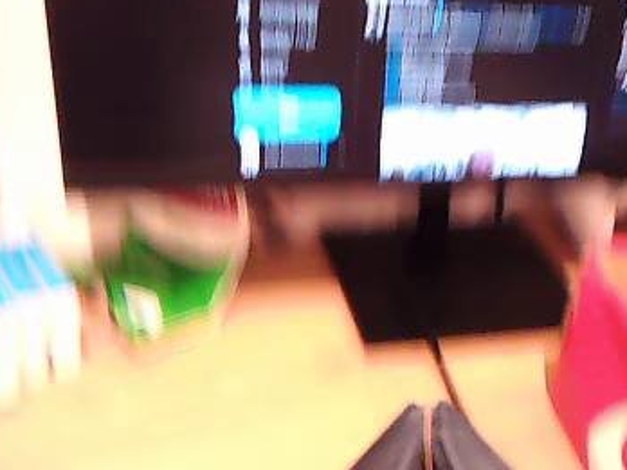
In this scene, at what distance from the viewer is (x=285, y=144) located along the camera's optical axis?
511 millimetres

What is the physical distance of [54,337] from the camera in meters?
0.517

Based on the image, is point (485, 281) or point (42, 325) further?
point (485, 281)

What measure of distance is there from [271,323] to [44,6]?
0.824 ft

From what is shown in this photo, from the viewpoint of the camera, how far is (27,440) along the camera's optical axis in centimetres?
48.1

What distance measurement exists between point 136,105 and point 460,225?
331 mm

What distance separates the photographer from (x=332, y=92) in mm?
503

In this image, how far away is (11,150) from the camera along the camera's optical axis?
57.1cm

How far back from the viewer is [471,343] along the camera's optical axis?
572 millimetres

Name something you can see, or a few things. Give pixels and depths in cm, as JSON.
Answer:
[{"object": "green can", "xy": [172, 267], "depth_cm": 60.8}]

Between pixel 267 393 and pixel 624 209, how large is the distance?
38.4cm

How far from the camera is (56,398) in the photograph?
51.1 centimetres

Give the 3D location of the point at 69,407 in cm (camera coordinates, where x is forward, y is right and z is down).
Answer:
(50.5, -14.4, 10.4)

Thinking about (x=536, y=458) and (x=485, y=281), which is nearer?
(x=536, y=458)

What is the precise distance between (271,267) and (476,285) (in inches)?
6.42

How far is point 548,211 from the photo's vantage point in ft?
2.455

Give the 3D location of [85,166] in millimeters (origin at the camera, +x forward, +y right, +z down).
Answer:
(495, -131, -40)

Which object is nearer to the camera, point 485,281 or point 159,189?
point 159,189
